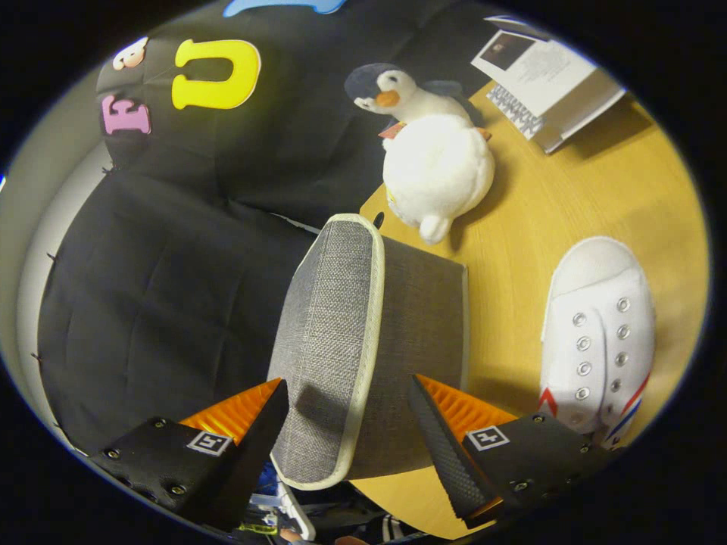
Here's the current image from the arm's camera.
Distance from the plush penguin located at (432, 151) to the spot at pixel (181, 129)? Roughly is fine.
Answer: 88 centimetres.
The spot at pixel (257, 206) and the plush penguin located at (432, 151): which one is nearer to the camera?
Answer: The plush penguin located at (432, 151).
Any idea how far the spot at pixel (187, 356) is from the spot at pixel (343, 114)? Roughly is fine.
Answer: 105 centimetres.
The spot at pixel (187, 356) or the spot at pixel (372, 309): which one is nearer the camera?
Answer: The spot at pixel (372, 309).
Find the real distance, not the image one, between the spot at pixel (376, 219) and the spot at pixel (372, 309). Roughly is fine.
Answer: 53 centimetres.
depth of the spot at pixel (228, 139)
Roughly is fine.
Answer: 61 centimetres.
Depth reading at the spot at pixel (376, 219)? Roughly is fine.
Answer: 64 centimetres.
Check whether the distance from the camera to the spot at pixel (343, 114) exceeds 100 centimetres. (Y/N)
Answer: N.
